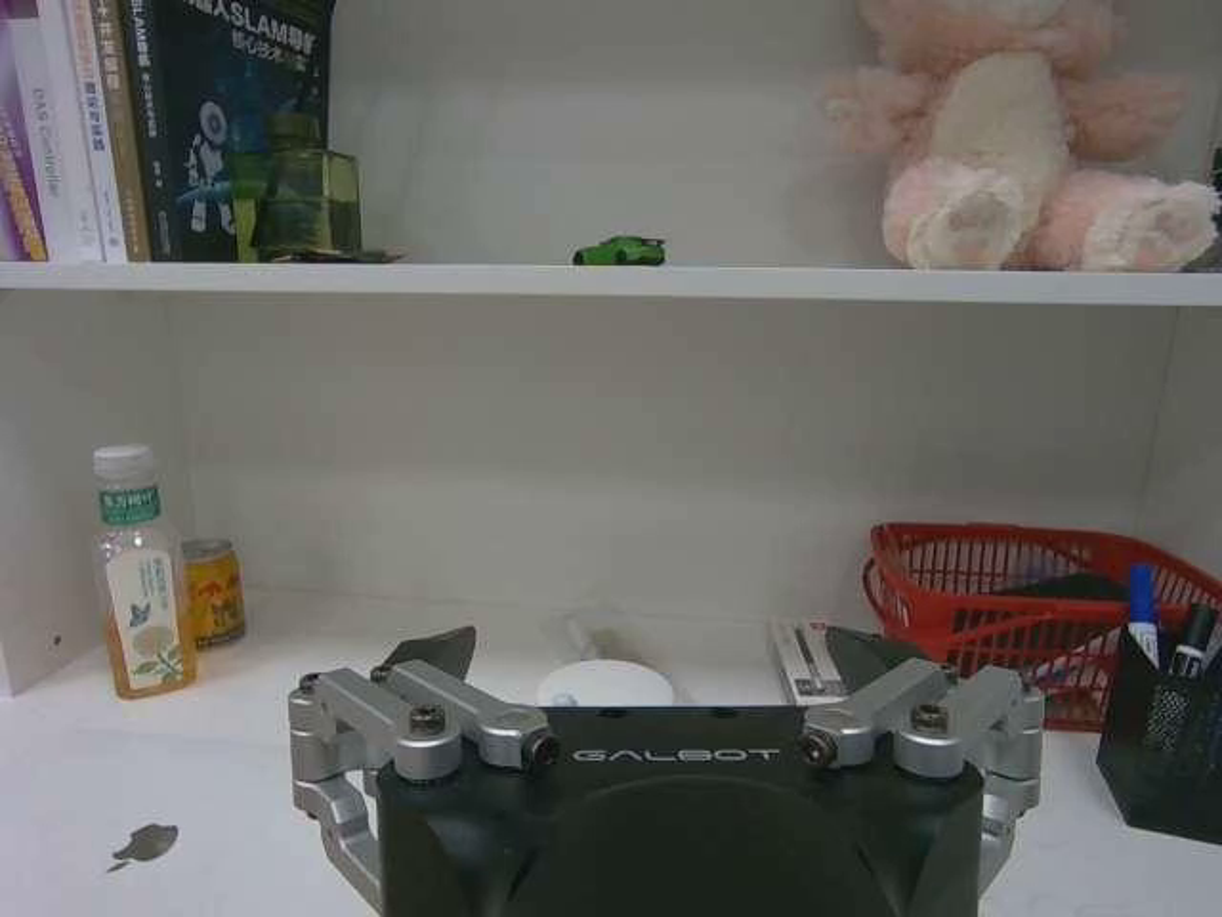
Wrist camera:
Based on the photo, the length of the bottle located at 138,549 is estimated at 0.21 meters.
